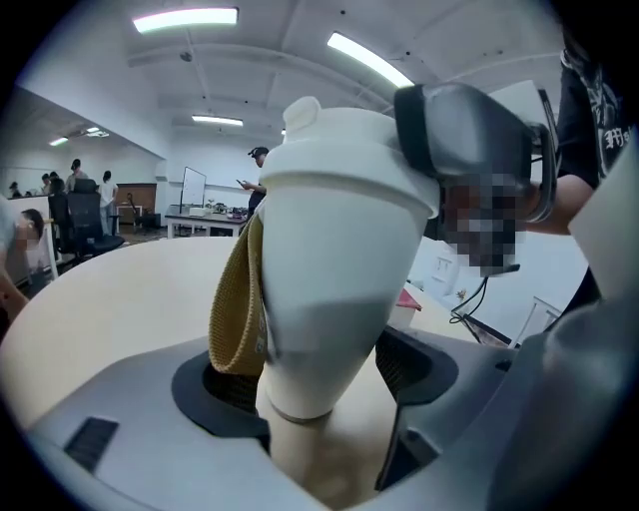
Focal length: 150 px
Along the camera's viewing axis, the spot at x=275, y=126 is 348.3 centimeters out.
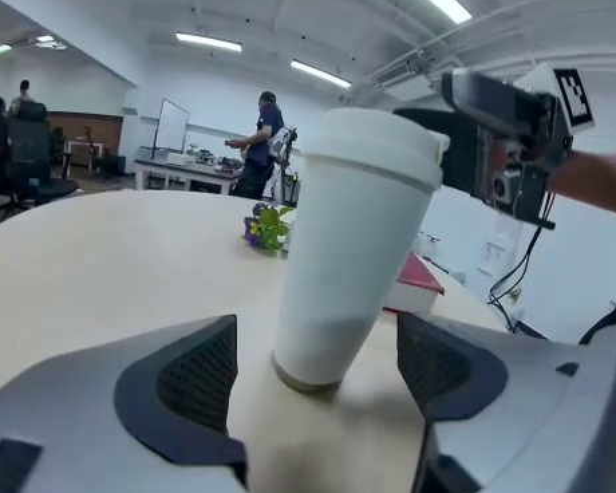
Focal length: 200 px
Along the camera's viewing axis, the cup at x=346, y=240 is 10.2 centimeters out.
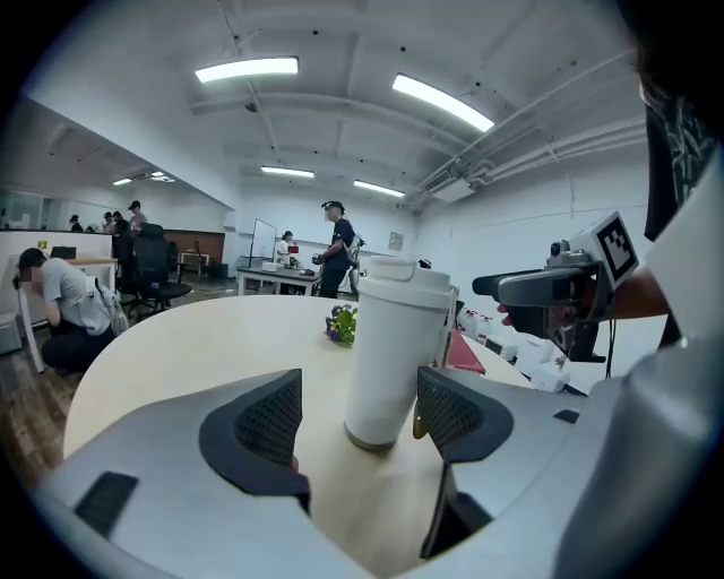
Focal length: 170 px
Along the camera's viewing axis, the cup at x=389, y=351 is 13.0 centimeters out.
